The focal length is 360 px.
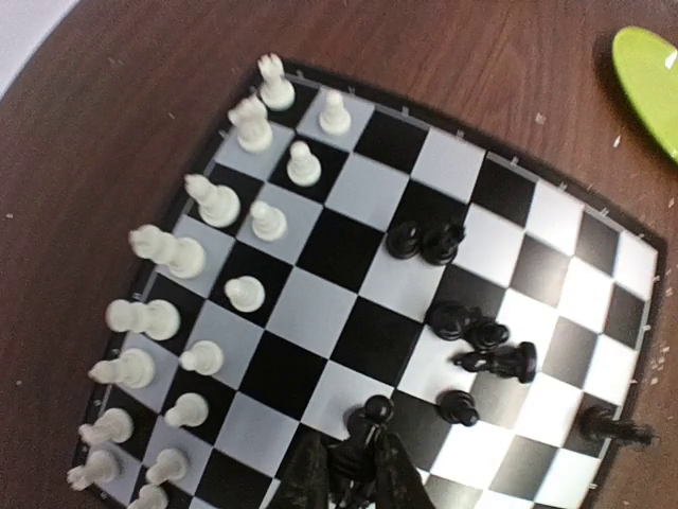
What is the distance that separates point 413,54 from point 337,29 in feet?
0.182

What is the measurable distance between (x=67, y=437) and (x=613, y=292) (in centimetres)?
33.4

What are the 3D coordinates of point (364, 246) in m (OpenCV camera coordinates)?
(0.007, -0.008, 0.163)

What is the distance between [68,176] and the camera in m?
0.188

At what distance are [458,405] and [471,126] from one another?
142 mm

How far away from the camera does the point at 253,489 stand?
14.1cm

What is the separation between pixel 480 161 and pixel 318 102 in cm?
9.1

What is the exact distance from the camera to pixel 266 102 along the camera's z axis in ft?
0.566

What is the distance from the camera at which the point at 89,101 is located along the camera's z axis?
0.199 meters

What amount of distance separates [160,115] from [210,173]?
76 mm

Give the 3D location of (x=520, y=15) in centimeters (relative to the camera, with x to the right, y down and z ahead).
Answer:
(13.9, -20.2, 21.8)

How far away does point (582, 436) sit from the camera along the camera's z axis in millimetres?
145

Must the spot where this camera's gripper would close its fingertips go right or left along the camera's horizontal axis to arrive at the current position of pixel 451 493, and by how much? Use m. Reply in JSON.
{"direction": "right", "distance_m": 0.048}

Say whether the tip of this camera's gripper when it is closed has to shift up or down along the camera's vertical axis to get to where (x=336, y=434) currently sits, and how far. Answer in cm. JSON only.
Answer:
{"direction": "down", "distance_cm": 2.2}

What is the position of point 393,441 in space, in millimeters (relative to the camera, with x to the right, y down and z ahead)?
(12, 46, 85)

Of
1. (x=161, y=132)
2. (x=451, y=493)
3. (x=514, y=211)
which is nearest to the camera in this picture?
(x=451, y=493)

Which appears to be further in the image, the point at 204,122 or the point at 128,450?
the point at 204,122

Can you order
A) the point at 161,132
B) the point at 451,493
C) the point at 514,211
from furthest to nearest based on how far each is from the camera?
the point at 161,132, the point at 514,211, the point at 451,493

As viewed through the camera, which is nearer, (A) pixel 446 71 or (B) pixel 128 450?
(B) pixel 128 450

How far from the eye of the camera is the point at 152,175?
0.187 m

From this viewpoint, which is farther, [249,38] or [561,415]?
[249,38]

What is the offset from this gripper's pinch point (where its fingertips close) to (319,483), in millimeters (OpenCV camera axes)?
(-7, -6, -26)

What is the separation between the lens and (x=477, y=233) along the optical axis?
0.540 feet

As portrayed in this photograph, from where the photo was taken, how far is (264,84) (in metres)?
0.179

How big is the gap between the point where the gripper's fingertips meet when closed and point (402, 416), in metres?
0.062

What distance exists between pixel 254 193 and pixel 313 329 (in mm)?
70

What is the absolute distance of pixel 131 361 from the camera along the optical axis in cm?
14.3
